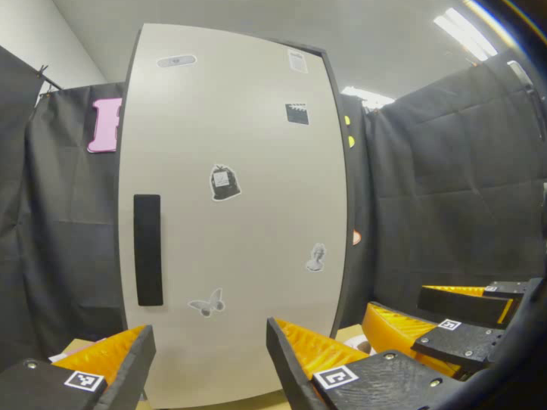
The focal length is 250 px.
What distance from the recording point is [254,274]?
0.352 metres

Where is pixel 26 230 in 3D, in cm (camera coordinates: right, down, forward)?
(-101.1, 14.0, 61.5)

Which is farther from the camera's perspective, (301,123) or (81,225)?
(81,225)

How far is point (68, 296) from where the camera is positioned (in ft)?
2.210

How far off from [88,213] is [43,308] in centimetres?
56.2

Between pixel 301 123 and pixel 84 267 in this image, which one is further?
pixel 84 267

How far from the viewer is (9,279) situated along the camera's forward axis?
0.491 meters

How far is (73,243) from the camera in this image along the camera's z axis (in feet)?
2.381

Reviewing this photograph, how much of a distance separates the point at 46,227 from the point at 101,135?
0.540m

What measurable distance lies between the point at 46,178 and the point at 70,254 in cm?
40.3

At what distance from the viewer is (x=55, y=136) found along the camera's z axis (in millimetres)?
726

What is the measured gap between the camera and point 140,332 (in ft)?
0.351

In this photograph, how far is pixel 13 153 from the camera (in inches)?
22.85

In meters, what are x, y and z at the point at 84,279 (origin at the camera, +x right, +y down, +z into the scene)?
(-0.746, 0.369, 0.725)

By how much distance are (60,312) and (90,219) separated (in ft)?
1.685

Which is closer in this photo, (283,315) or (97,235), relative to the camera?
(283,315)

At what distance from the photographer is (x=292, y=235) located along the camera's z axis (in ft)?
1.248
